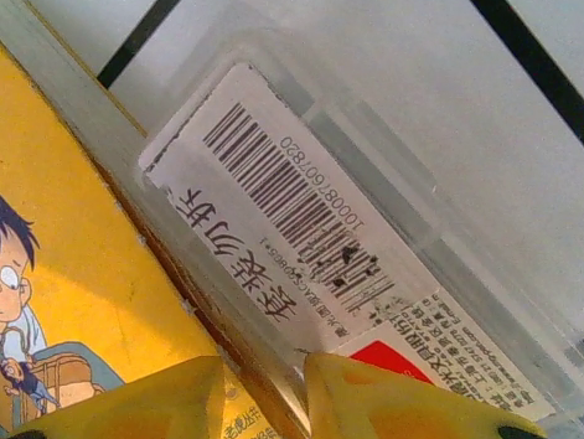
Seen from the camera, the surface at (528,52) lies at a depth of 78 millimetres.
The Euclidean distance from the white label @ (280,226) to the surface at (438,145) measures 31 millimetres.
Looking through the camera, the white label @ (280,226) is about 83 millimetres away.
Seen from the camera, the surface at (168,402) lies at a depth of 72 millimetres.
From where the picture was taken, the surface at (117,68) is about 104 millimetres away.
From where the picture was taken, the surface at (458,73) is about 82 millimetres away.
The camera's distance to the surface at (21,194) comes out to 101 millimetres.
